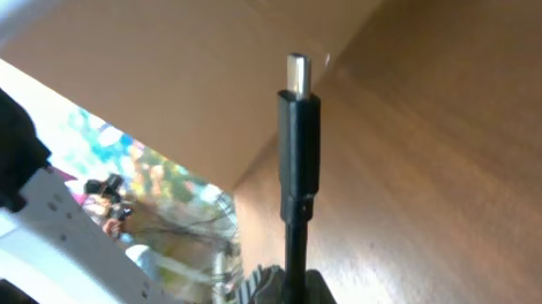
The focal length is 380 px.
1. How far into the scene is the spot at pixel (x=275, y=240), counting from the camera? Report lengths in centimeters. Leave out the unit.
62.6
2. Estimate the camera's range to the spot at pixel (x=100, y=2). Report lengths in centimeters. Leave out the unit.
74.2
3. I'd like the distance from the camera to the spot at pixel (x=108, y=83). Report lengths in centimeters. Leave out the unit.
79.7
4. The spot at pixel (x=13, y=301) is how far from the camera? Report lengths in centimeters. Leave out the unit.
27.0
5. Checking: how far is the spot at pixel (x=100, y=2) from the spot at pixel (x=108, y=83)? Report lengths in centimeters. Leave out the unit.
15.6
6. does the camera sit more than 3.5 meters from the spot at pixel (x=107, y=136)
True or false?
false
